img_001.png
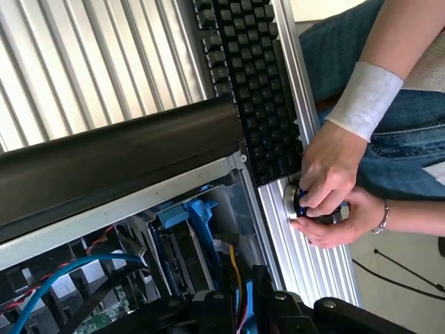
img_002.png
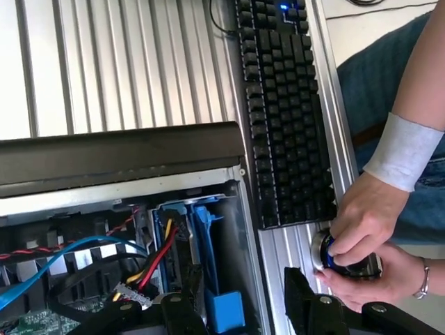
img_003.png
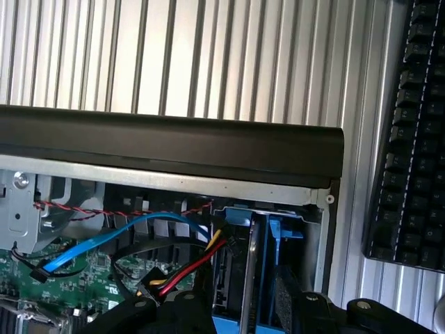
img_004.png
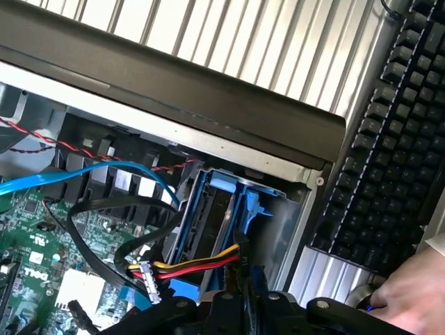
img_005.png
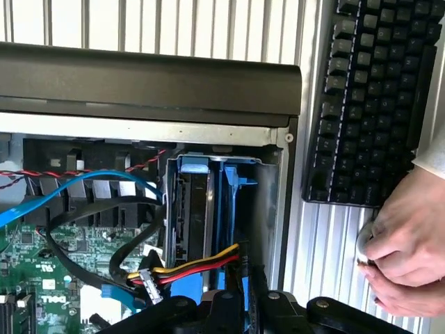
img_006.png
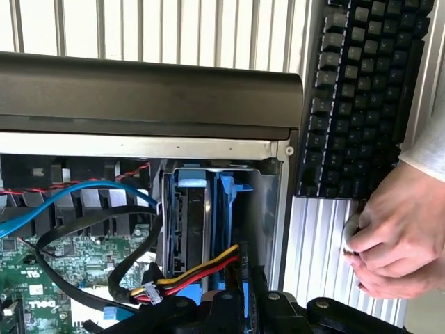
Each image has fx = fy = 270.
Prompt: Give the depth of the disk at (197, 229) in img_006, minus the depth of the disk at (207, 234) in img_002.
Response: -58 millimetres.

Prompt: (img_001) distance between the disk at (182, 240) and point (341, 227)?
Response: 310 millimetres.

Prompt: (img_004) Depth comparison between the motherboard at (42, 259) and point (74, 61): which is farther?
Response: The motherboard at (42, 259).

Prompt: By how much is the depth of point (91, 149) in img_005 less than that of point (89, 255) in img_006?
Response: 88 millimetres.

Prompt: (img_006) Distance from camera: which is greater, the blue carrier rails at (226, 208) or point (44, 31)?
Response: Point (44, 31).

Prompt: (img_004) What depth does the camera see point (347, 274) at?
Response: 346 millimetres.

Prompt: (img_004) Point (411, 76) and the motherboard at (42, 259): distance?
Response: 461 millimetres.

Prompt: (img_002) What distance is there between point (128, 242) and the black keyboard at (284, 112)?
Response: 274 millimetres.

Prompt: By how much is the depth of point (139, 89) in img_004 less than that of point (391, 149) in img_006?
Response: 166 millimetres.

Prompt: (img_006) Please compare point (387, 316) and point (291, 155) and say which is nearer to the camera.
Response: Point (291, 155).

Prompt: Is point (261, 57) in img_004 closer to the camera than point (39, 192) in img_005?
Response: No.

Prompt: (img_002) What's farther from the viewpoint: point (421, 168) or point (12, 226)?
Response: Point (421, 168).

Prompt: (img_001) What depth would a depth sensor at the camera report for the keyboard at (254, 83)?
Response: 354 millimetres.

